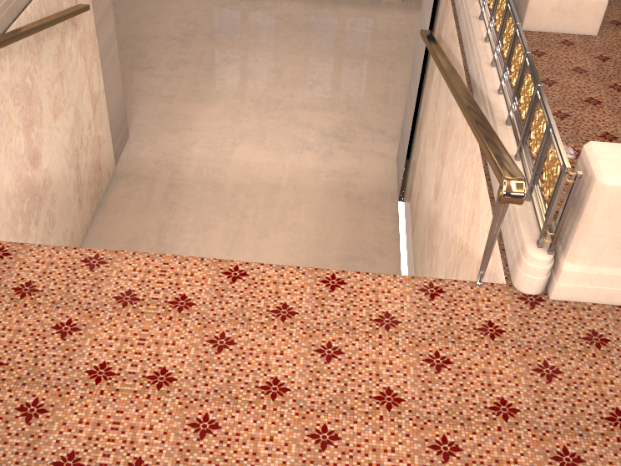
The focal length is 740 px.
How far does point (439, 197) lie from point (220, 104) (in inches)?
221

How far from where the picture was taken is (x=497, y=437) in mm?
3454

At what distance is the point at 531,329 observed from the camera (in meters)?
4.04

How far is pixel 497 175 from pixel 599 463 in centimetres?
149

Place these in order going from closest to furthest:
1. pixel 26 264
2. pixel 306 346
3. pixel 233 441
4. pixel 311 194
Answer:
1. pixel 233 441
2. pixel 306 346
3. pixel 26 264
4. pixel 311 194

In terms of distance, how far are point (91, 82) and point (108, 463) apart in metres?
6.61

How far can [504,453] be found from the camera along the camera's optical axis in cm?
339

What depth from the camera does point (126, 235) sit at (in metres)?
9.09

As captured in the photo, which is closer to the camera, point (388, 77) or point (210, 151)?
point (210, 151)

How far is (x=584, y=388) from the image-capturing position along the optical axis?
372 cm

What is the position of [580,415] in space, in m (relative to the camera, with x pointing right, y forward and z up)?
(1.33, 3.59, -0.90)

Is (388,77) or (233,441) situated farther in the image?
(388,77)

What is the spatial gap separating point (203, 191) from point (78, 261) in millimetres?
5709

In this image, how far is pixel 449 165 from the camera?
668 centimetres

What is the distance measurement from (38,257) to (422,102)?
585 centimetres

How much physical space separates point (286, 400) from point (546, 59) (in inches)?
175

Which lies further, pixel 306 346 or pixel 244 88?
pixel 244 88

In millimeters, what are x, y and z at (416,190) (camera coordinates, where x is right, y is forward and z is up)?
(1249, 8757, 489)

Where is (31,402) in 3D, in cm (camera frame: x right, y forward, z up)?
(-134, 344, -81)

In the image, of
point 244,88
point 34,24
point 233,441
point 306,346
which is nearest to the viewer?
point 233,441

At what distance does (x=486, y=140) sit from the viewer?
4325 millimetres

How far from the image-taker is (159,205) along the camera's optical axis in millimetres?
9604

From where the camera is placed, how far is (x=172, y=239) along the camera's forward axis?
9.09m
